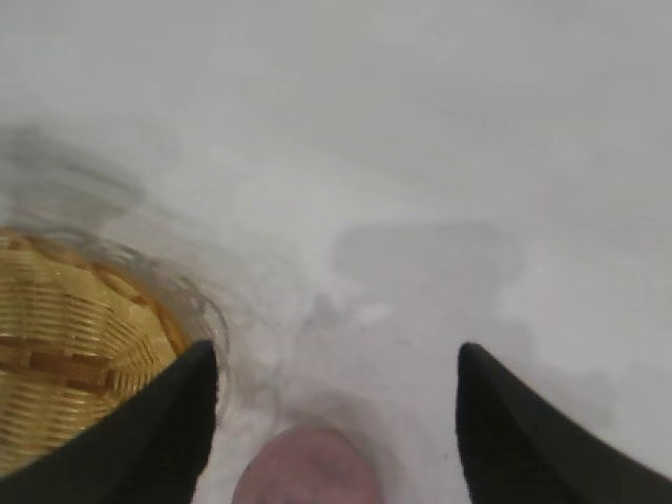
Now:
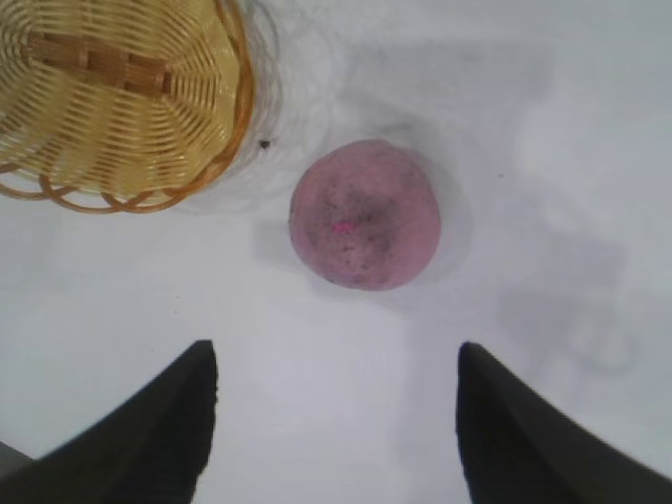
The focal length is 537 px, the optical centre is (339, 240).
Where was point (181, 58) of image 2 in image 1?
[125, 356]
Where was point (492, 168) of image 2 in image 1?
[441, 447]
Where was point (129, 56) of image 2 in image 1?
[73, 355]
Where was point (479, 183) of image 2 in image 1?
[429, 463]
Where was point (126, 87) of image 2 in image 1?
[69, 385]
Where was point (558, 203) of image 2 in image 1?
hidden
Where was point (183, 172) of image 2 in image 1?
hidden
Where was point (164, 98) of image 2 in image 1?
[107, 394]
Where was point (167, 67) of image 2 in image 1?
[111, 365]
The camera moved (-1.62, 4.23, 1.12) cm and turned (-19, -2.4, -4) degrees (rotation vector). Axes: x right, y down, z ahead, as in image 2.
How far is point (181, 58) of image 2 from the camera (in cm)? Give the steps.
Same point in image 1: (125, 356)
Lens distortion: small
With the camera's turn undone = (125, 356) rotated by (19, 2.4, 4) degrees = (152, 162)
Parallax in y = 162 - 58 = 104 px
Pixels from centre = 162 - 240 = -78 px
Depth = (focal length * move down - pixels from centre * move ahead) / parallax = (537 * 4.23 - (-78) * 1.12) / 104 = (2271.51 - (-87.36)) / 104 = 2358.87 / 104 = 22.7 cm
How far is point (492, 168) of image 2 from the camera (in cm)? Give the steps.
Same point in image 1: (441, 447)
Lens distortion: small
With the camera's turn undone = (441, 447) rotated by (19, 2.4, 4) degrees = (449, 267)
Parallax in y = 267 - 168 = 99 px
Pixels from centre = 267 - 240 = 27 px
Depth = (focal length * move down - pixels from centre * move ahead) / parallax = (537 * 4.23 - 27 * 1.12) / 99 = (2271.51 - 30.24) / 99 = 2241.27 / 99 = 22.6 cm
